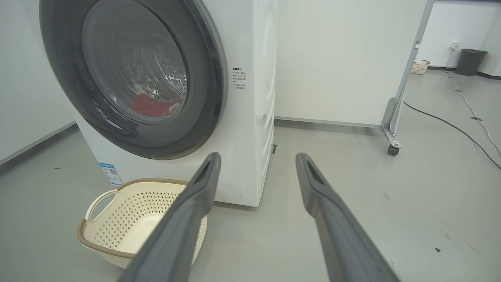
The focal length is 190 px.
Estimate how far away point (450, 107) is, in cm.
134.5
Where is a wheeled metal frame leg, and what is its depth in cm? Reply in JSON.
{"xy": [390, 135], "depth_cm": 94.1}
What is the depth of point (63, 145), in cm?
105.1
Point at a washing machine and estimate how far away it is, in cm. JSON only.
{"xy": [164, 63], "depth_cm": 48.3}
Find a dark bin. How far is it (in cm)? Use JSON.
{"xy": [463, 67], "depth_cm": 193.9}
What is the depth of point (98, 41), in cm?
46.5
